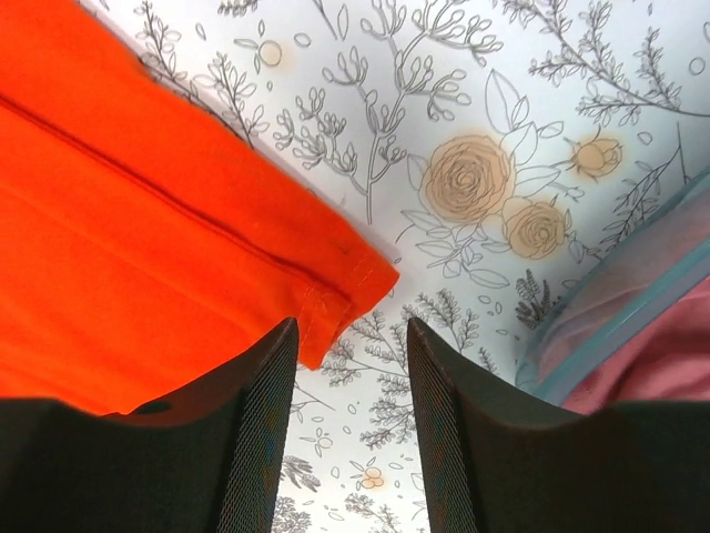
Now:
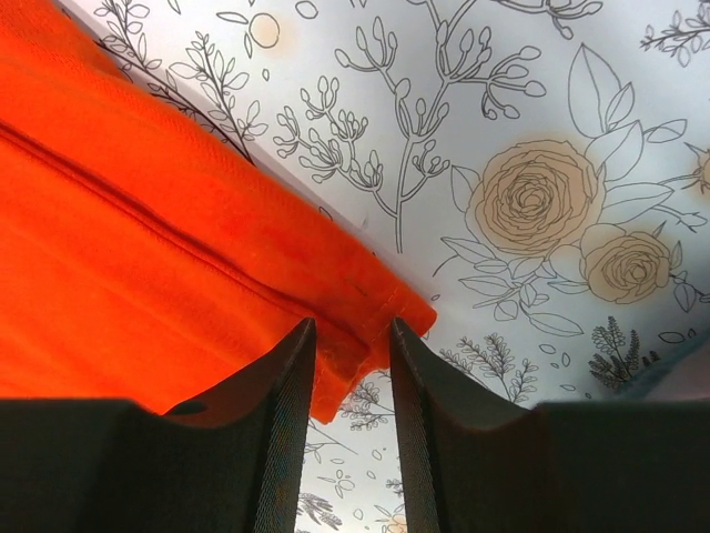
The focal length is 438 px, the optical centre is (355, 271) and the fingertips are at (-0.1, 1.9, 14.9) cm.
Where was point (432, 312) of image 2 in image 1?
[395, 273]
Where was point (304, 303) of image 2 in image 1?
[297, 265]
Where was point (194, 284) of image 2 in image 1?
[205, 253]
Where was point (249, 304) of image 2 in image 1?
[251, 267]
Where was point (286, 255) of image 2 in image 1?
[283, 227]
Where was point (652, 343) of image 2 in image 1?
[558, 290]
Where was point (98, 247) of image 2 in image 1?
[121, 224]
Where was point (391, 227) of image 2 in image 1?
[363, 203]
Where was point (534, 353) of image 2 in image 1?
[474, 304]
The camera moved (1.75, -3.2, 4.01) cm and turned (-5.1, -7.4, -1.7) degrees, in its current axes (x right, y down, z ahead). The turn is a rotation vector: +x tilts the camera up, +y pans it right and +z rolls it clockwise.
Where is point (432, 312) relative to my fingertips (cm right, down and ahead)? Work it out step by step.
Match in image 1: (395, 273)
Lens distortion: small
With the camera's turn undone = (395, 273) rotated by (5.1, 7.4, 1.7) degrees = (454, 236)
Shift in y = 236 − 312 = -76 px
Pixels from centre = 236 − 271 = -35 px
Depth = (focal length × move down − pixels from centre × move ahead) ÷ shift = (438 × (-3.2) − (-35) × 4.01) ÷ (-76) = (-1401.6 − (-140.35)) ÷ (-76) = -1261.25 ÷ (-76) = 16.6 cm
Right of the camera = (x − centre x) × depth ÷ focal length = (432 − 355) × 16.6 ÷ 438 = 2.9 cm
Down from the camera = (y − centre y) × depth ÷ focal length = (312 − 271) × 16.6 ÷ 438 = 1.6 cm
From the fingertips = (right, down, depth) − fingertips = (2.9, 1.6, 16.6) − (-0.1, 1.9, 14.9) = (3.0, -0.3, 1.7) cm
Would closing now pinch that exact spot? maybe
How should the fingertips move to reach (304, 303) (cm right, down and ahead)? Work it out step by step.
Match in image 1: (297, 265)
Lens distortion: small
With the camera's turn undone = (297, 265) rotated by (5.1, 7.4, 1.7) degrees = (355, 225)
Shift in y = 225 − 303 = -78 px
Pixels from centre = 225 − 271 = -46 px
Depth = (focal length × move down − pixels from centre × move ahead) ÷ shift = (438 × (-3.2) − (-46) × 4.01) ÷ (-78) = (-1401.6 − (-184.46)) ÷ (-78) = -1217.14 ÷ (-78) = 15.6 cm
Right of the camera = (x − centre x) × depth ÷ focal length = (304 − 355) × 15.6 ÷ 438 = -1.8 cm
Down from the camera = (y − centre y) × depth ÷ focal length = (303 − 271) × 15.6 ÷ 438 = 1.1 cm
From the fingertips = (right, down, depth) − fingertips = (-1.8, 1.1, 15.6) − (-0.1, 1.9, 14.9) = (-1.7, -0.8, 0.7) cm
Would closing now pinch that exact spot? maybe
